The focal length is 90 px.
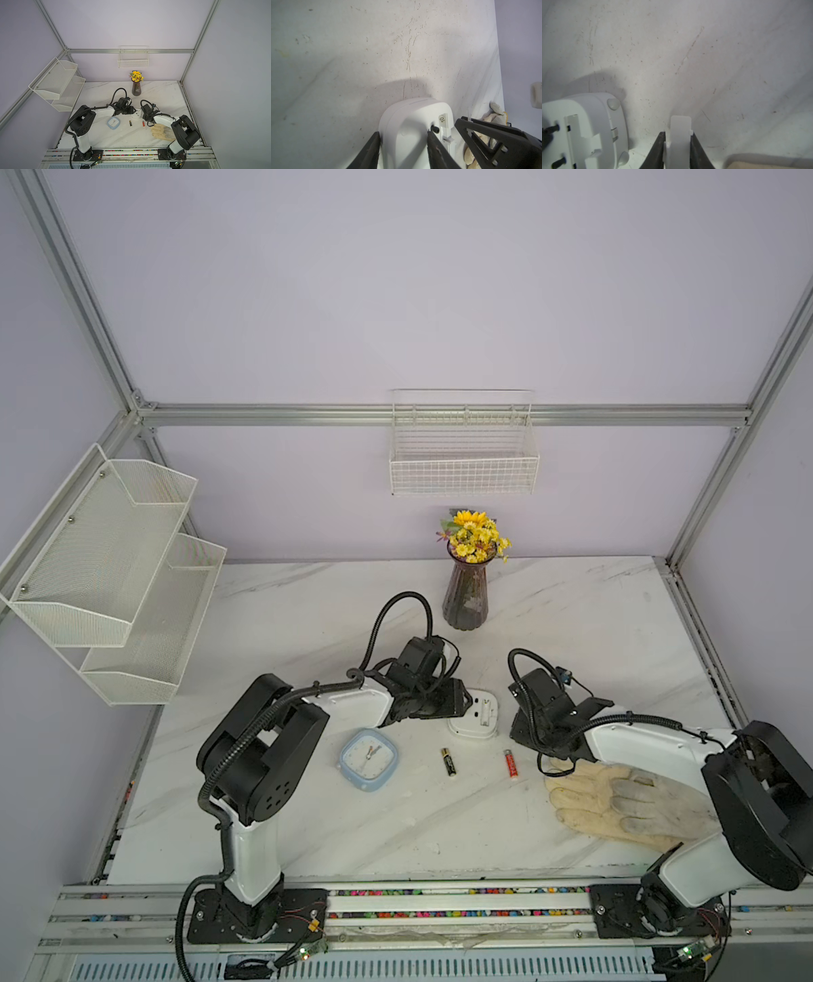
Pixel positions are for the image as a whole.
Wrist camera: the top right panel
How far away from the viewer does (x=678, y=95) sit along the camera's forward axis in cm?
10.6

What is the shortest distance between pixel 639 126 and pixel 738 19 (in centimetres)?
15.3

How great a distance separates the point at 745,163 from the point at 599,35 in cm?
21.4

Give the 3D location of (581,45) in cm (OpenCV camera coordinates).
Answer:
(-13.0, -4.8, 13.1)

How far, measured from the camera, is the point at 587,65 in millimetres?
130

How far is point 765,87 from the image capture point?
89 mm

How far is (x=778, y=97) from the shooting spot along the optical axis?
0.087 m

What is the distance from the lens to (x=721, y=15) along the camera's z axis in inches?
3.77

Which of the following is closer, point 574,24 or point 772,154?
point 772,154

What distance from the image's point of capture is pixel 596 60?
0.415ft

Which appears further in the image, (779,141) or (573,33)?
(573,33)

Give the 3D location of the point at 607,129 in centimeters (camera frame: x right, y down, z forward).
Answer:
(-6.9, 4.4, 9.6)

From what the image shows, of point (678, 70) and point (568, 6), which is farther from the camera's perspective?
point (568, 6)

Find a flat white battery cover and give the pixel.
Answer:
(680, 124)

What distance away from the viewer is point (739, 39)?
93 mm

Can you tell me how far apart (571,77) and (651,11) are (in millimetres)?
143

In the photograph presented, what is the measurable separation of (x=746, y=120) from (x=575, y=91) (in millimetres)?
217

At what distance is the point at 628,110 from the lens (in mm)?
119
